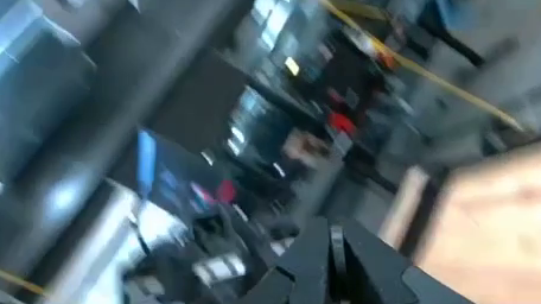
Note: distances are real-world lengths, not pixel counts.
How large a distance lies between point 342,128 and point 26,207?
279.7 centimetres

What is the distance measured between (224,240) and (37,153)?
3.72 meters

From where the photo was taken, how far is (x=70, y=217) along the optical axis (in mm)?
3469

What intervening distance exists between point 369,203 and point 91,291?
2547 millimetres

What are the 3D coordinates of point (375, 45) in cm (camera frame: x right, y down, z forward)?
(71.5, -71.9, 259.4)

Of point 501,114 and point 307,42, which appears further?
point 307,42

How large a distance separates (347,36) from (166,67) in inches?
74.62

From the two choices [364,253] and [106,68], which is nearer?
[364,253]

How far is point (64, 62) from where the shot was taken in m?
3.31

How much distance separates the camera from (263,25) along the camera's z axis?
398.2cm

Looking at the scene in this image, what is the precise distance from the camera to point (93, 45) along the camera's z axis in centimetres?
374.0

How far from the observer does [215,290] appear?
361 millimetres

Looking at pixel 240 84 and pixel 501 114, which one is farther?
pixel 240 84

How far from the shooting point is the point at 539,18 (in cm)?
274.1

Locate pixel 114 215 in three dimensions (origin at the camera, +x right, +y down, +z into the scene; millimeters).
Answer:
(-1386, 569, 3511)

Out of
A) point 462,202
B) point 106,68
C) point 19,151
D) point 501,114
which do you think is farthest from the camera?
point 106,68

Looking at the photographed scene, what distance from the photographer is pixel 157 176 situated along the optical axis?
131.4 cm

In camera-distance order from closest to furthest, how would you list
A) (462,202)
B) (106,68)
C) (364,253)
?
(364,253), (462,202), (106,68)

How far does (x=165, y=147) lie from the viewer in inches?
44.99

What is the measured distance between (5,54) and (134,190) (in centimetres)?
141.6

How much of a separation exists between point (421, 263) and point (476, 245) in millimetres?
129

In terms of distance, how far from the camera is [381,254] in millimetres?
77

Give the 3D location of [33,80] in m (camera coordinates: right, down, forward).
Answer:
(-1.832, -0.555, 3.125)
